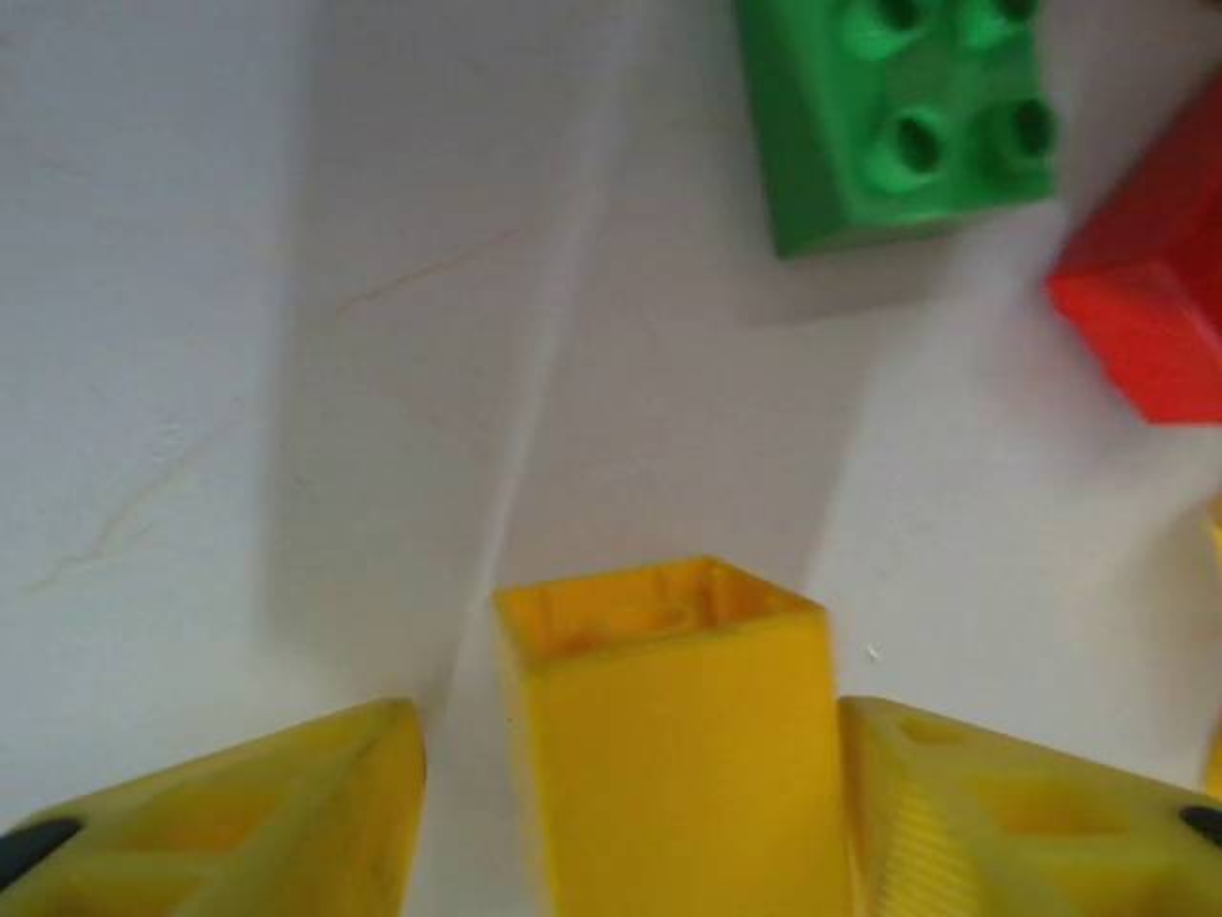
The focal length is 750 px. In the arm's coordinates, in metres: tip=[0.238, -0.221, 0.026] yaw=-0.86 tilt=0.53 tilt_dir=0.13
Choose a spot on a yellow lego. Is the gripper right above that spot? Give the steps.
Yellow lego: at (669, 803)
Where the gripper would land: (624, 736)
Offset right in the picture ≈ -0.003 m
Offset up in the picture ≈ 0.001 m
Picture right, in the arm's axes = (cos(yaw), sin(yaw)) = (cos(-0.86), sin(-0.86)) = (0.652, -0.758)
Picture up, in the arm's axes = (-sin(yaw), cos(yaw)) = (0.758, 0.652)
Move = offset right × picture right + offset up × picture up = -0.003 × (0.652, -0.758) + 0.001 × (0.758, 0.652) = (-0.001, 0.003) m
New position = tip + move = (0.238, -0.221) + (-0.001, 0.003) = (0.237, -0.218) m
Distance to move = √((-0.001)² + 0.003²) = 0.003 m
Lined up (within 0.02 m)? 0.003 < 0.02, so yes
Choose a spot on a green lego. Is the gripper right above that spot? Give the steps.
Green lego: at (907, 115)
Where the gripper would land: (624, 736)
Offset right in the picture ≈ 0.031 m
Offset up in the picture ≈ 0.074 m
Picture right, in the arm's axes = (cos(yaw), sin(yaw)) = (cos(-0.86), sin(-0.86)) = (0.652, -0.758)
Picture up, in the arm's axes = (-sin(yaw), cos(yaw)) = (0.758, 0.652)
Move = offset right × picture right + offset up × picture up = 0.031 × (0.652, -0.758) + 0.074 × (0.758, 0.652) = (0.076, 0.025) m
New position = tip + move = (0.238, -0.221) + (0.076, 0.025) = (0.314, -0.196) m
Distance to move = √(0.076² + 0.025²) = 0.080 m
Lined up (within 0.02 m)? 0.080 ≥ 0.02, so no
